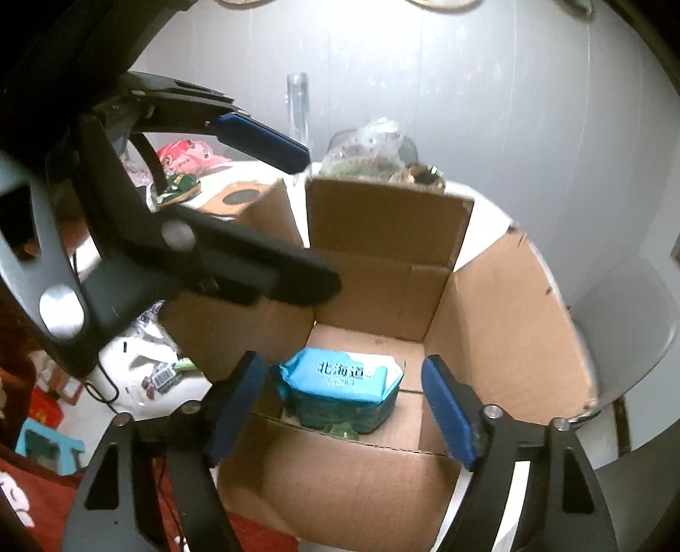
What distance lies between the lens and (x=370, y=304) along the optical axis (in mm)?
239

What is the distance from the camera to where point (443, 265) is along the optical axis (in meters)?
0.192

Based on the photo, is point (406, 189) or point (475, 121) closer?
point (406, 189)

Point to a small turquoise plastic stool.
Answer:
(46, 445)

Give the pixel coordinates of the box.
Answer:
[502,306]

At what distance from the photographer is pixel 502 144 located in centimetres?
84.8

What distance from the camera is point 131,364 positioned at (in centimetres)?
25.9

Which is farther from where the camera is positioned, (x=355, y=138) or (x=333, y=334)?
(x=355, y=138)

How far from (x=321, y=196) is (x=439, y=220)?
8.4 cm

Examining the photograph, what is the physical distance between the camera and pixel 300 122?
0.494m

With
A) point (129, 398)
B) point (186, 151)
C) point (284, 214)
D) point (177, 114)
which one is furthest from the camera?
point (186, 151)

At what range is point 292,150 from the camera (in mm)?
118

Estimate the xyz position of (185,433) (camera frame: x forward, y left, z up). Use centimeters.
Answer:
(6.0, 4.7, -4.5)

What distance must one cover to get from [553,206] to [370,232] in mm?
1318

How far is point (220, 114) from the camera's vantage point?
9.4 cm

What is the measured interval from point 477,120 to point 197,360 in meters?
1.208

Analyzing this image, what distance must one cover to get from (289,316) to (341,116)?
107.2cm

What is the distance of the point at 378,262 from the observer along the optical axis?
8.03 inches

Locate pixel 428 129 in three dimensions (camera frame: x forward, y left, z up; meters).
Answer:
(0.913, -0.376, 0.669)
